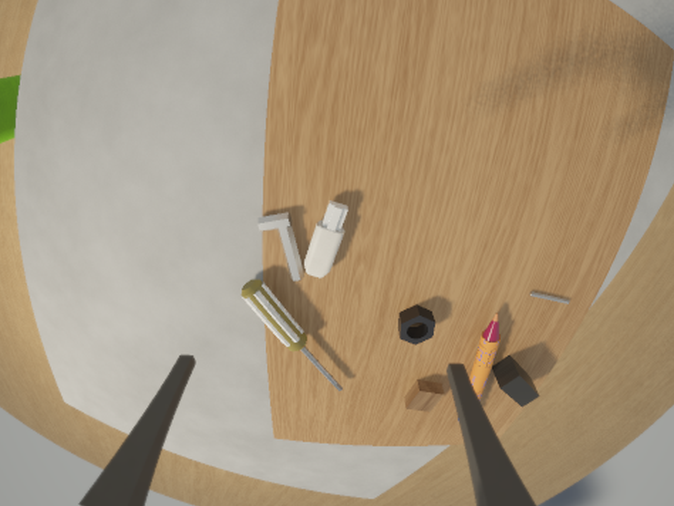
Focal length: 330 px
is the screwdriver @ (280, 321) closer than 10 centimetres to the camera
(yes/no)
No.
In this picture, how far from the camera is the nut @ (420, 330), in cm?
24.1 centimetres.
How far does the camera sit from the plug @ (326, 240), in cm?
20.0 centimetres.
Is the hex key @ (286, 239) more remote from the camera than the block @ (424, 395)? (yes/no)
No.
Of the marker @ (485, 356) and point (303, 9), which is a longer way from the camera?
The marker @ (485, 356).
